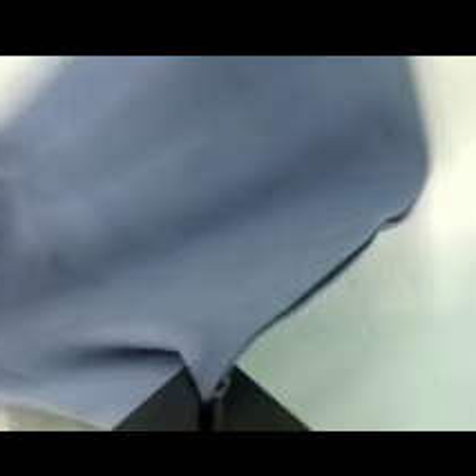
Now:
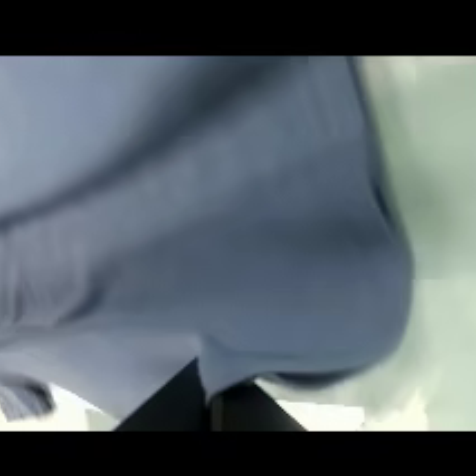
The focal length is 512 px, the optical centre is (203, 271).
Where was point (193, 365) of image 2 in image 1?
on the gripper
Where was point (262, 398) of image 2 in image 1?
on the gripper
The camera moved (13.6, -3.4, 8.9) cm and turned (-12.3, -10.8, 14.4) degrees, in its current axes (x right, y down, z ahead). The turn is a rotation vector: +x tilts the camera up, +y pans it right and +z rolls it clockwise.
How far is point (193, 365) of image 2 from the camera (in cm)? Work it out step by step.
Same point in image 1: it moves with the camera, so can't triangulate
Estimated depth ≈ 18.4 cm
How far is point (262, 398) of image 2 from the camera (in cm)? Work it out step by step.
Same point in image 1: it moves with the camera, so can't triangulate
Estimated depth ≈ 15.1 cm
